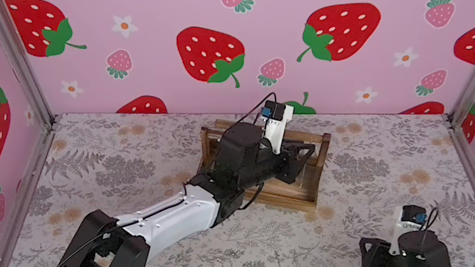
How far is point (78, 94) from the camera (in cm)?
120.2
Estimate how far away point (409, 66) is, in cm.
115.6
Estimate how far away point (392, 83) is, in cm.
119.2
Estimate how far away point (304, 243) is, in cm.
98.9
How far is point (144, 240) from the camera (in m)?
0.529
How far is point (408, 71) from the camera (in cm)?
116.2
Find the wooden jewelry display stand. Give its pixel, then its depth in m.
(303, 194), 1.051 m
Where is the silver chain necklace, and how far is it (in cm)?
(215, 263), 95.8 cm
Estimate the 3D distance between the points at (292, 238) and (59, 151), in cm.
66.0
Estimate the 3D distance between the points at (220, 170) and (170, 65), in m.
0.530
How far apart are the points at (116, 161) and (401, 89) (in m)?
0.814
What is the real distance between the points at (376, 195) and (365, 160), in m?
0.113
